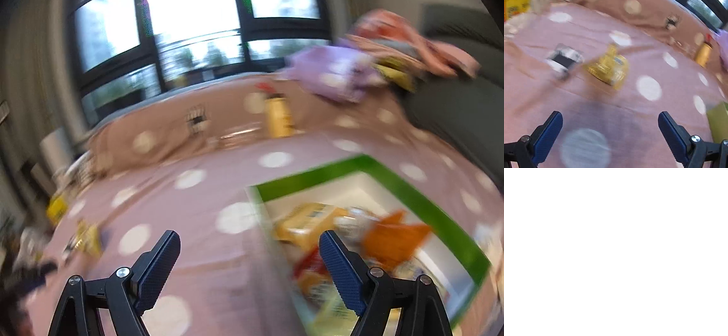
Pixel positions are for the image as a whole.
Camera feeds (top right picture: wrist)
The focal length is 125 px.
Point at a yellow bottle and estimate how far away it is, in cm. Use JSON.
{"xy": [703, 53], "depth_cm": 51.4}
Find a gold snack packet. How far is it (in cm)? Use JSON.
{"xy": [608, 69], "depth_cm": 20.9}
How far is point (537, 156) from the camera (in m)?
0.058
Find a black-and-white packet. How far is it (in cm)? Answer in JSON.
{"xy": [562, 61], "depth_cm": 22.7}
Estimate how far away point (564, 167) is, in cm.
12.1
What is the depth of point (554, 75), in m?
0.195
